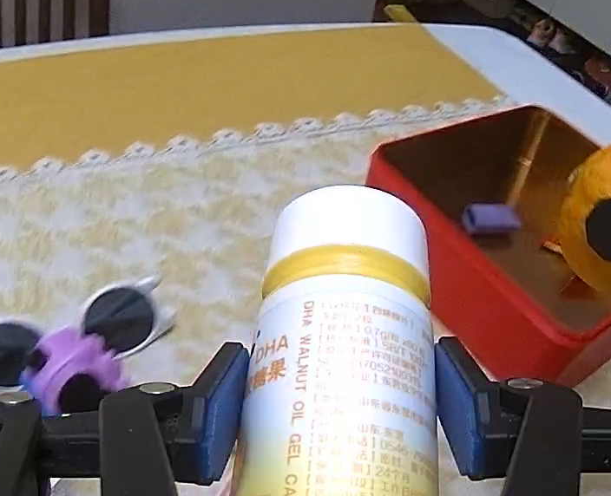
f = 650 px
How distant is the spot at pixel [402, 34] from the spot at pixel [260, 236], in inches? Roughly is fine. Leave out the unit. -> 15
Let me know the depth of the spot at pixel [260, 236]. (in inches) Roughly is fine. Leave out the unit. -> 17
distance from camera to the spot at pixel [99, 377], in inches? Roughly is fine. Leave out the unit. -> 11
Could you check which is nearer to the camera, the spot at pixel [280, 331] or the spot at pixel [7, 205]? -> spot at pixel [280, 331]
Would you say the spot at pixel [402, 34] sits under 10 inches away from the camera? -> No.
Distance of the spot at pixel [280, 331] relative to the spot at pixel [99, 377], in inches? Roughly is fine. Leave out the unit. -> 7
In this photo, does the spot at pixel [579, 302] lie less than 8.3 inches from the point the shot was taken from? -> No.
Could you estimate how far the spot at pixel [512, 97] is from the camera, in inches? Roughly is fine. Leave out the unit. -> 25
